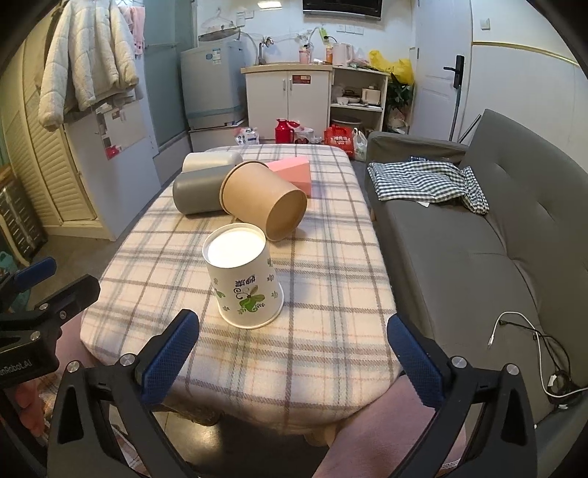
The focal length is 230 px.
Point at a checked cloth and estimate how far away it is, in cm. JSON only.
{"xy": [303, 372], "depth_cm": 17.7}
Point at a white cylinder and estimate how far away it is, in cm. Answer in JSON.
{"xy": [248, 291], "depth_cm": 18.0}
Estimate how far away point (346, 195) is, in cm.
38.2
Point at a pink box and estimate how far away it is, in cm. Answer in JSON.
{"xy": [294, 170], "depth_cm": 34.1}
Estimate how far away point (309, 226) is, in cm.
32.1
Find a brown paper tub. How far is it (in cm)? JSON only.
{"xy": [254, 193], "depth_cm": 26.2}
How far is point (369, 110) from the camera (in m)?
1.62
